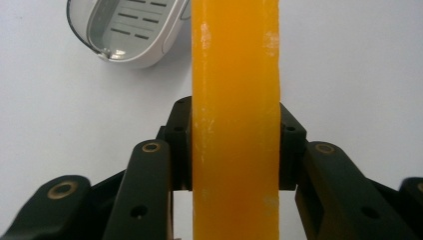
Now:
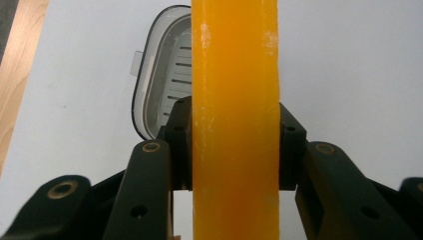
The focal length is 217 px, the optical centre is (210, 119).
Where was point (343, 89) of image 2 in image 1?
[293, 40]
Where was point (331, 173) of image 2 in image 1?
on the gripper
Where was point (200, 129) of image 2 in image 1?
moved
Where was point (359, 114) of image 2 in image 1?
[305, 66]
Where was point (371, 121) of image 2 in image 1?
[315, 74]
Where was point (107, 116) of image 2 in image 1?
[61, 33]
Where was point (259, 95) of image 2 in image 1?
moved
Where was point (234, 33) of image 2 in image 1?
moved
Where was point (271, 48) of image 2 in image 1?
moved
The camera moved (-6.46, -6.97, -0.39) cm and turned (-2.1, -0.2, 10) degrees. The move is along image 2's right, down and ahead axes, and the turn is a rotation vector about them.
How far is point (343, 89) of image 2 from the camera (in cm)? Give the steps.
Match in image 1: (293, 40)
Lens distortion: small
With the camera's turn undone = (293, 40) rotated by (2.1, 0.2, -10) degrees = (279, 17)
Shift in y = 17 − 89 = -72 px
Pixels from centre = 17 − 119 = -102 px
Depth = (focal length × move down − pixels from centre × move ahead) / shift = (217 × (-6.97) − (-102) × (-0.39)) / (-72) = (-1512.49 − 39.78) / (-72) = -1552.27 / (-72) = 21.6 cm
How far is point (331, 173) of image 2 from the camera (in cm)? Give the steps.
Match in image 1: it moves with the camera, so can't triangulate
Depth ≈ 6.4 cm
